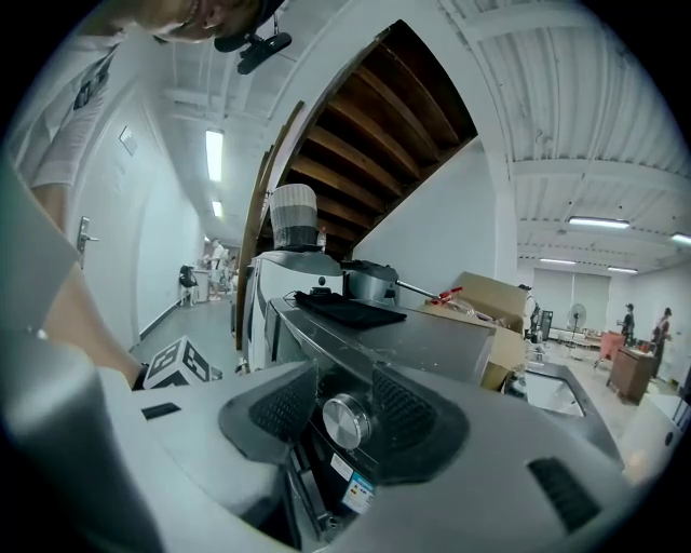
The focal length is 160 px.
Input: depth of the point at [303, 338]
(Unit: centimeters)
Output: About 23.7 centimeters from the camera.
Input: Who is nearer to the camera, the point at [491, 247] or the point at [195, 283]?
Output: Looks like the point at [491, 247].
Input: ok so the point at [305, 221] and the point at [215, 206], which one is further away from the camera in this shot
Output: That's the point at [215, 206].
Input: Which is the more faraway one, the point at [489, 321] or the point at [364, 251]?
Output: The point at [364, 251] is further away.
Input: The point at [215, 206] to the point at [303, 338], how far? (Unit: centimeters)
Output: Around 414.0 centimeters, point to point.
